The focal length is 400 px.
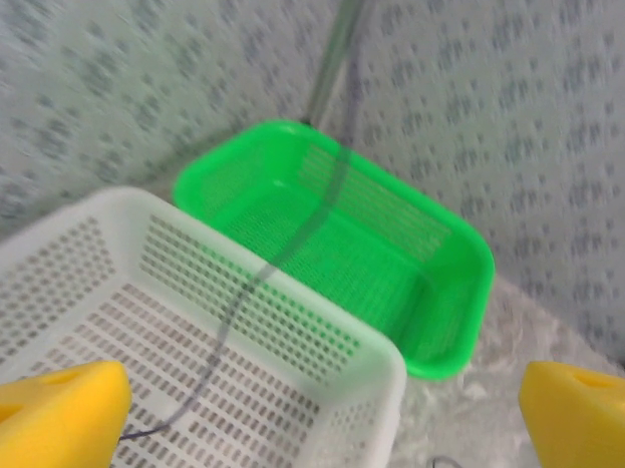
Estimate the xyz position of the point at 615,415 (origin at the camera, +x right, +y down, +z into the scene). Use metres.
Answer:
(0.051, 0.030, 0.065)

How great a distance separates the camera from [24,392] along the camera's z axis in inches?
2.93

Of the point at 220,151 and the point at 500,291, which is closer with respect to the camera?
the point at 220,151

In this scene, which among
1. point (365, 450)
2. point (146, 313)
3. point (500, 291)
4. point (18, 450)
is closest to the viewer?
point (18, 450)

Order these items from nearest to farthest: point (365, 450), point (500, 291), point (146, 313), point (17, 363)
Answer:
point (365, 450) < point (17, 363) < point (146, 313) < point (500, 291)

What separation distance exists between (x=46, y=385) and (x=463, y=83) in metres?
0.677

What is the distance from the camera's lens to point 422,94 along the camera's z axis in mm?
672

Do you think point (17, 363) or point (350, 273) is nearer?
point (17, 363)

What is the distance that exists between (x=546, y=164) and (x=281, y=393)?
0.516 meters

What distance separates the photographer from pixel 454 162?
27.20 inches

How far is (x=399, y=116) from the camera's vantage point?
0.717 metres

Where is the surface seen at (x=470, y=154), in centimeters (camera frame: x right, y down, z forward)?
(26.9, -13.5, 66.8)

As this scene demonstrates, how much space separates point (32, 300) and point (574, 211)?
712 millimetres

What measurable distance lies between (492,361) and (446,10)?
1.702 ft

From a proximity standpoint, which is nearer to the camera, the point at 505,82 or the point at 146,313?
the point at 146,313

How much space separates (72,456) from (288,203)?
1.762 ft

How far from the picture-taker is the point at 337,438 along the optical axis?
359 millimetres

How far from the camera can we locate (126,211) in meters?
0.403

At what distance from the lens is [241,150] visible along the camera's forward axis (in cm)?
52.3

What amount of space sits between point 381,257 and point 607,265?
362 millimetres

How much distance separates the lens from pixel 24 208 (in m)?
0.455

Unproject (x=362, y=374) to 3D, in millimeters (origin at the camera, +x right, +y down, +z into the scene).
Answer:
(49, 137, 383)

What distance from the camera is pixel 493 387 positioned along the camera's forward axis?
502 millimetres
